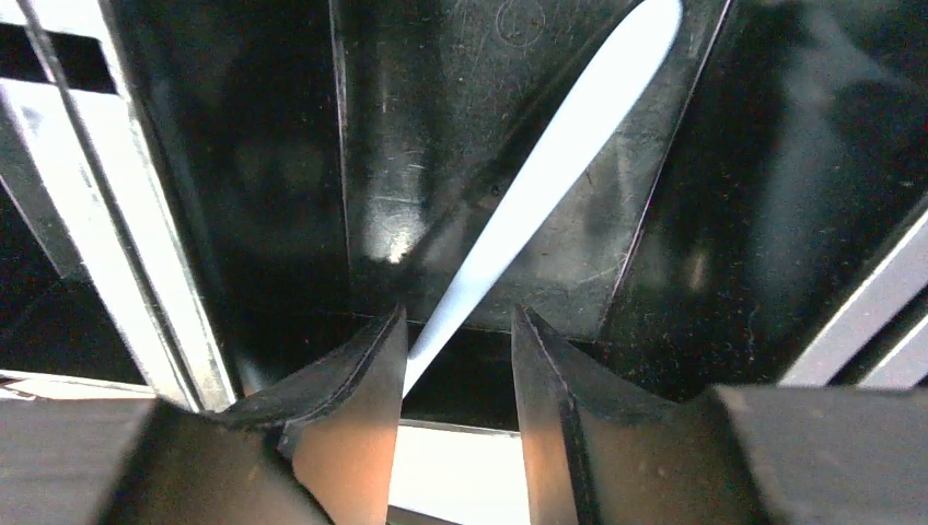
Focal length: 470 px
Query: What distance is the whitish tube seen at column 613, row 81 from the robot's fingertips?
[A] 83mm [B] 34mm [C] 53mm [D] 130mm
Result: A
